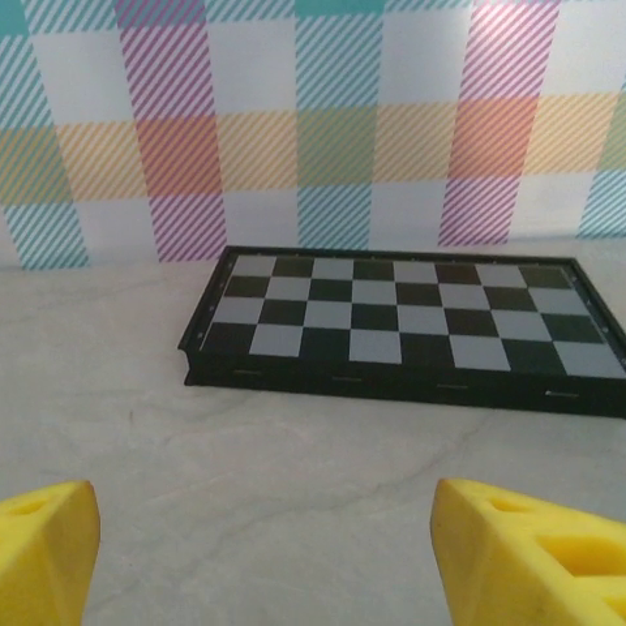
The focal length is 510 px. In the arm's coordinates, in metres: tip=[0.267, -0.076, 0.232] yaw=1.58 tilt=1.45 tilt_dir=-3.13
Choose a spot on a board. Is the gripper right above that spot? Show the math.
Board: at (367, 325)
Going straight down, the gripper lands: below the image
Offset right in the image ≈ 0.087 m
Offset up in the image ≈ 0.301 m
Image right, in the arm's axes = (cos(yaw), sin(yaw)) = (cos(1.58), sin(1.58)) = (-0.009, 1.000)
Image up, in the arm's axes = (-sin(yaw), cos(yaw)) = (-1.000, -0.009)
Move = offset right × image right + offset up × image up = 0.087 × (-0.009, 1.000) + 0.301 × (-1.000, -0.009) = (-0.302, 0.084) m
Goal = tip + move = (0.267, -0.076) + (-0.302, 0.084) = (-0.035, 0.008) m
Distance to move = √((-0.302)² + 0.084²) = 0.313 m
Lined up (within 0.02 m)? 0.313 ≥ 0.02, so no
